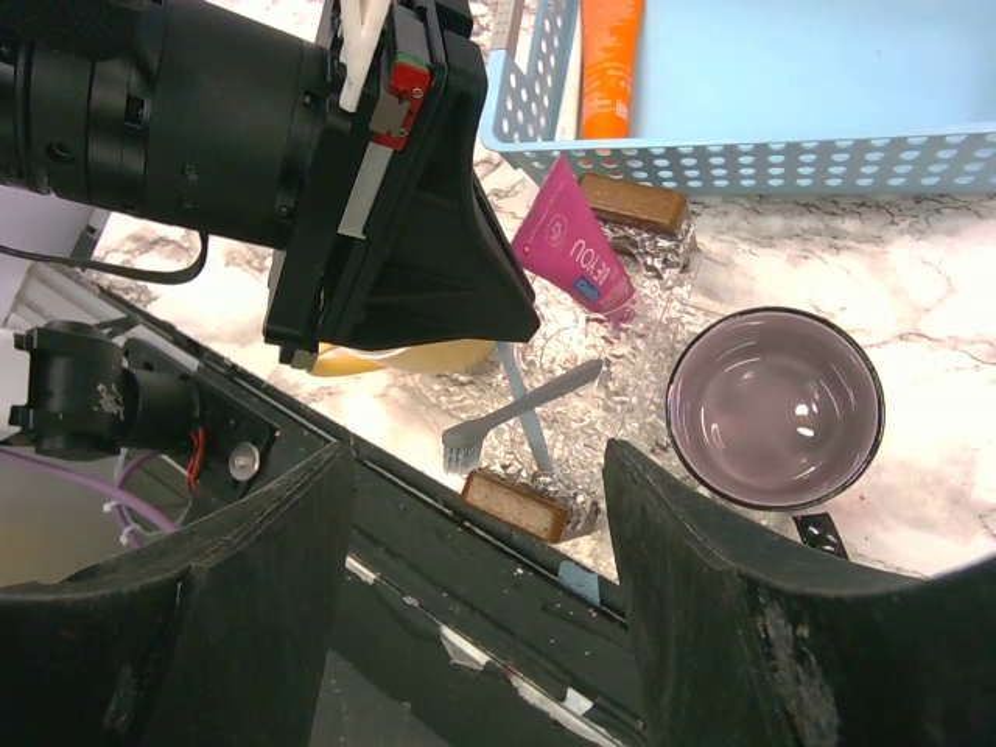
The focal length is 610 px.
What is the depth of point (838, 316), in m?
0.342
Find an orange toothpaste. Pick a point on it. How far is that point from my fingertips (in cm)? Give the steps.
Where the fingertips would meet: pixel (478, 458), depth ~ 14.9 cm
Orange toothpaste: pixel (610, 112), depth ~ 38.3 cm
Ahead = object depth - fingertip depth = 38.3 - 14.9 = 23.4 cm
Right of the fingertips ~ 7.4 cm
Down from the fingertips ~ -18.7 cm
Total distance = sqrt(ahead**2 + right**2 + down**2) = sqrt(23.4**2 + 7.4**2 + (-18.7)**2) = 30.9 cm
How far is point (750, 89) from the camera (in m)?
0.378
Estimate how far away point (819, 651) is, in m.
0.051
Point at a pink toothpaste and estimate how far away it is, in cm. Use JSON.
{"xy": [562, 245], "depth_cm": 26.9}
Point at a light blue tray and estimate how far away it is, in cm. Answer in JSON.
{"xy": [766, 97], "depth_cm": 37.3}
